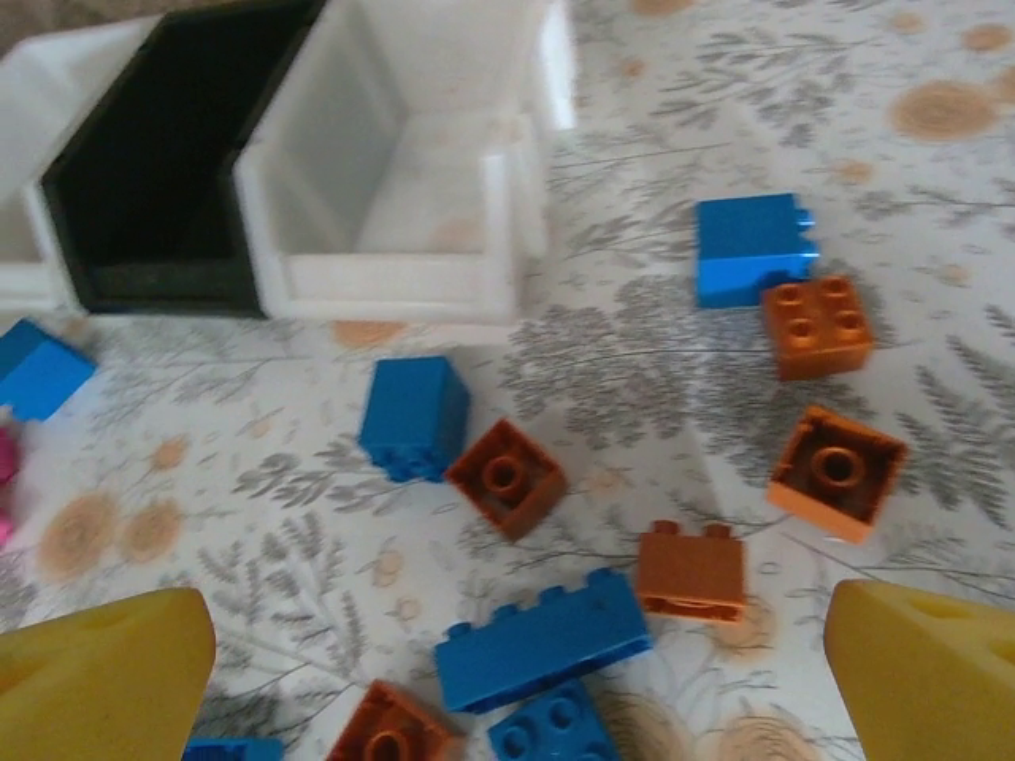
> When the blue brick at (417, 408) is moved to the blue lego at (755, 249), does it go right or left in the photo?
right
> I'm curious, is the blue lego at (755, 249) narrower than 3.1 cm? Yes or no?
No.
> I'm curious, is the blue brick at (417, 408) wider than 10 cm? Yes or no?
No.
